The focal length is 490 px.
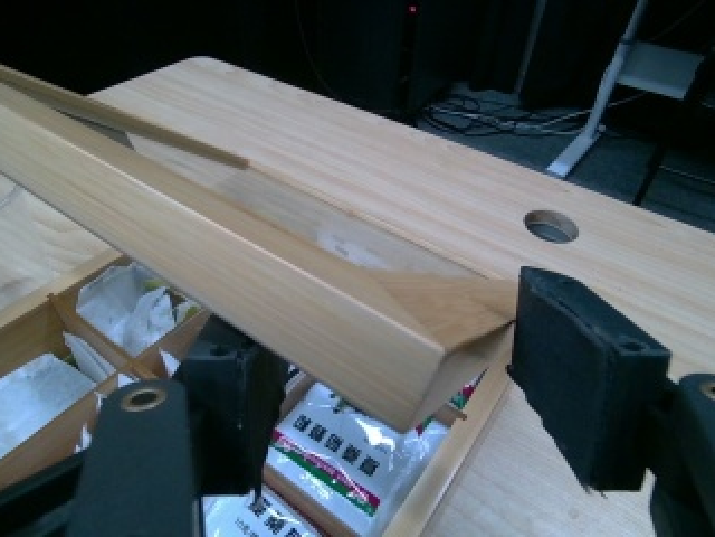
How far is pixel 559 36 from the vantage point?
203.2 centimetres

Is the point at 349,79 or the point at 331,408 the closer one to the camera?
the point at 331,408

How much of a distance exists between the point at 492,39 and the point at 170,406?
242.1 cm

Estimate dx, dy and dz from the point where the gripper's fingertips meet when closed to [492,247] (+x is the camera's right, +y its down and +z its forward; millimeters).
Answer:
(108, -25, 308)

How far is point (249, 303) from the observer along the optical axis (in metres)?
0.072

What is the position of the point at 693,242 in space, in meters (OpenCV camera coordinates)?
(0.308, -0.024, 0.441)

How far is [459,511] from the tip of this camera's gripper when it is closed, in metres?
0.195

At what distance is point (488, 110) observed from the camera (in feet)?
7.055

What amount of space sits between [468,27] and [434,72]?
30.5 centimetres

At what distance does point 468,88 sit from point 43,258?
2245mm

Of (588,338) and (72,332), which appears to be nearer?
(588,338)

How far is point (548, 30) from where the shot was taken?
201.7 cm

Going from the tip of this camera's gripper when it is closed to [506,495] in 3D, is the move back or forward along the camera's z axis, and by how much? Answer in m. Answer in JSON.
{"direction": "forward", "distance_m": 0.152}

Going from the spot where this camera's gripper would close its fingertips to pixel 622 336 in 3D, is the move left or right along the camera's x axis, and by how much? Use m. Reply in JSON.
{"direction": "right", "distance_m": 0.030}

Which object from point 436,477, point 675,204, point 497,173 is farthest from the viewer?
point 675,204

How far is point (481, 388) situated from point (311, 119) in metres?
0.429

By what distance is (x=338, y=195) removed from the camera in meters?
0.463

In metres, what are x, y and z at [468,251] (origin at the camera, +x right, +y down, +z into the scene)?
(0.094, -0.014, 0.414)

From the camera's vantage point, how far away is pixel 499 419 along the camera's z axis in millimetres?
298

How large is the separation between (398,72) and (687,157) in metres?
1.208

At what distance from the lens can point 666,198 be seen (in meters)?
1.705

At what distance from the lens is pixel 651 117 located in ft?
6.580

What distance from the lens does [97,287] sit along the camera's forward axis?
0.271 meters

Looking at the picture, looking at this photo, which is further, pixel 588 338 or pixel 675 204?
pixel 675 204

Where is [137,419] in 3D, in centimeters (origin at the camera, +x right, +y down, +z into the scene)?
(-2.8, 1.9, 6.1)

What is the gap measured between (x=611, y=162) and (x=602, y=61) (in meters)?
0.509

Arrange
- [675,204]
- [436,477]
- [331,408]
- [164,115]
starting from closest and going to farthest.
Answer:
[436,477] < [331,408] < [164,115] < [675,204]
